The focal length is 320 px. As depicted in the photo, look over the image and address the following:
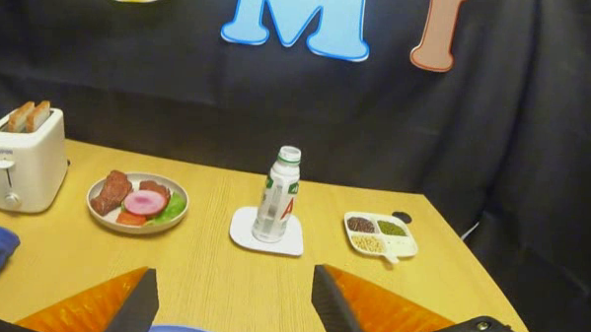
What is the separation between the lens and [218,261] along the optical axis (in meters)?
0.512

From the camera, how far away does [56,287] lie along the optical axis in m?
0.342

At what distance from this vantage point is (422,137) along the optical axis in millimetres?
838

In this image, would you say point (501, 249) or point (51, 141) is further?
point (501, 249)

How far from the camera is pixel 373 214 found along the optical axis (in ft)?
2.438

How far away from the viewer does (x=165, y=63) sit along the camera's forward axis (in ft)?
2.414

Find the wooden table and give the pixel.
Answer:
[214, 270]

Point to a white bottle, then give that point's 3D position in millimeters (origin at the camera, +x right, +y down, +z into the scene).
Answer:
(278, 196), at (-27, 59, 541)

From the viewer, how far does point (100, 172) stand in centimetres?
68.9

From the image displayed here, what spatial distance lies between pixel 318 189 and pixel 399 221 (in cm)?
24.1

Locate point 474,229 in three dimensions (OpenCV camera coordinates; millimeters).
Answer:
(580, 236, 908)

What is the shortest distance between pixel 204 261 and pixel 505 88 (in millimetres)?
906

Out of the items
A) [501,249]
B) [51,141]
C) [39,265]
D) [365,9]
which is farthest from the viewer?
[501,249]

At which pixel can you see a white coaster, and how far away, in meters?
[245,231], 0.604 meters

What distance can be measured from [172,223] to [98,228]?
0.143 m

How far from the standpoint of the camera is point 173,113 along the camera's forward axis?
2.601ft

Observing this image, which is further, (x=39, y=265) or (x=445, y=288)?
(x=445, y=288)

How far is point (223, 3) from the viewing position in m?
0.681

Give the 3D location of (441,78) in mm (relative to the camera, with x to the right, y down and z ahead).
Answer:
(398, -255, 771)

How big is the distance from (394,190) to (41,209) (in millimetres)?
876
